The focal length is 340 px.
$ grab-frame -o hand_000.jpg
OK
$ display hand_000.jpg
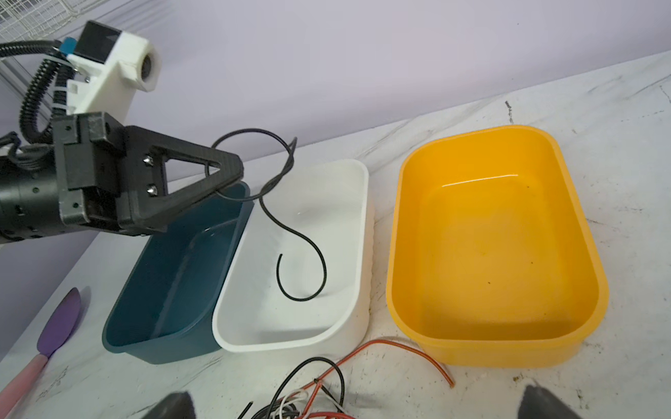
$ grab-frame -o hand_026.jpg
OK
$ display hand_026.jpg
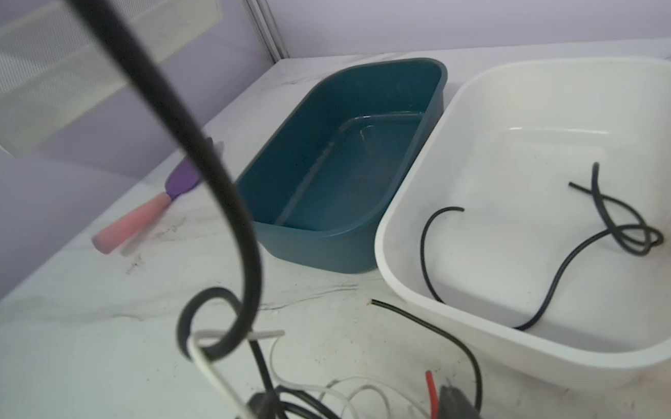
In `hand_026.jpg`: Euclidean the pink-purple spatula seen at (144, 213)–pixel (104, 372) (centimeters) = 19
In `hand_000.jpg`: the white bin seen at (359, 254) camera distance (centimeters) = 34
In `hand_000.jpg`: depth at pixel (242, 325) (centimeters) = 39
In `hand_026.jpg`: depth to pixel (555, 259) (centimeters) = 24
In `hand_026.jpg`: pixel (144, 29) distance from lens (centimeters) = 44
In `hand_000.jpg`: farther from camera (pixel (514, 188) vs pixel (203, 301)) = pixel (203, 301)
